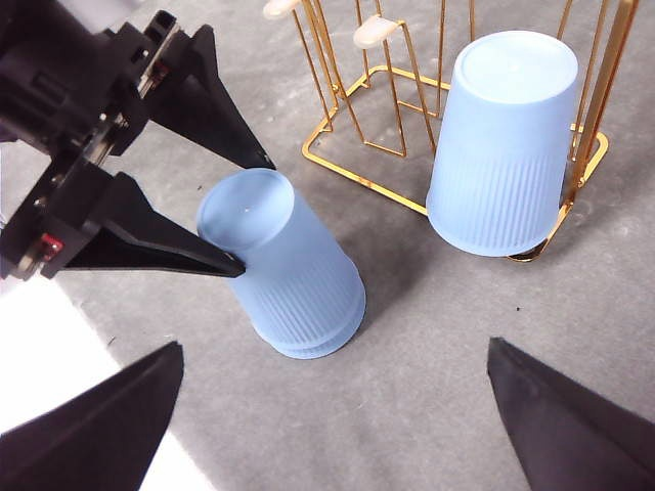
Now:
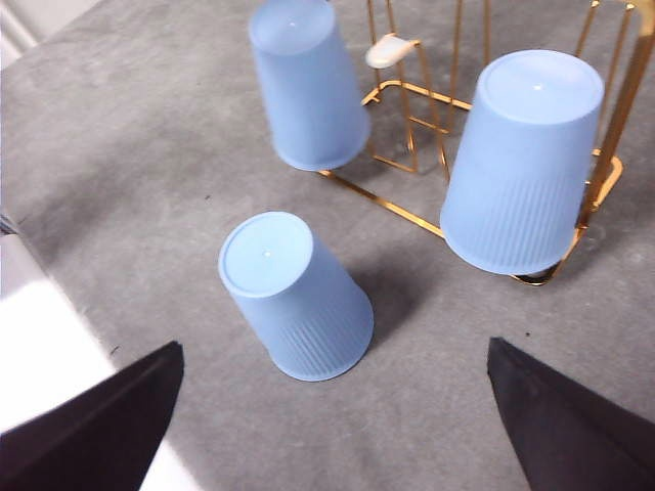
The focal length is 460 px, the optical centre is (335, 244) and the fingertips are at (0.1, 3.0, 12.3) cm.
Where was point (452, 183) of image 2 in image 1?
[436, 166]
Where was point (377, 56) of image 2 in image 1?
[362, 37]
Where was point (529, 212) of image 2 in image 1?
[511, 192]
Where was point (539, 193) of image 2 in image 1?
[520, 173]
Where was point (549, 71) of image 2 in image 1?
[526, 51]
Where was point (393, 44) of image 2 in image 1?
[378, 24]
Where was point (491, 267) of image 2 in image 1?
[478, 249]
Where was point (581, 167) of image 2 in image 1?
[560, 145]
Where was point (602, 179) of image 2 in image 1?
[586, 155]
